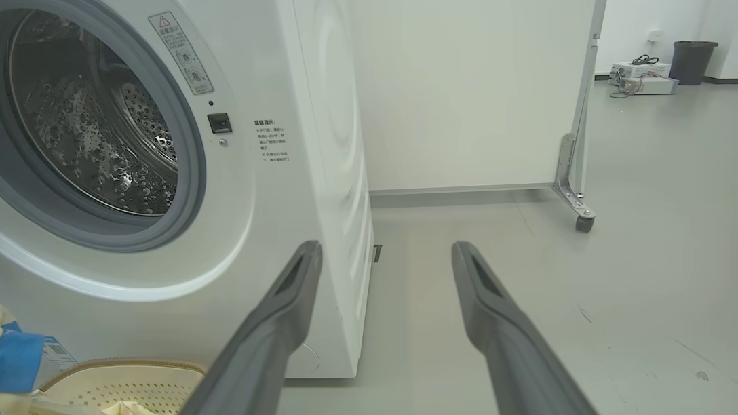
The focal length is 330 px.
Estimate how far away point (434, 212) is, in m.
1.11
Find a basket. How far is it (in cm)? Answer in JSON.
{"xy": [154, 382], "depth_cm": 51.0}
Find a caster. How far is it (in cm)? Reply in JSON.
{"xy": [583, 222], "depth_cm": 90.7}
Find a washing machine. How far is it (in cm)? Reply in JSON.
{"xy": [152, 155], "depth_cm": 65.2}
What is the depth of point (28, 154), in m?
0.46
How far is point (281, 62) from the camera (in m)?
0.31
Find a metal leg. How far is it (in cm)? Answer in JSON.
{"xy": [561, 188], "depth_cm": 101.0}
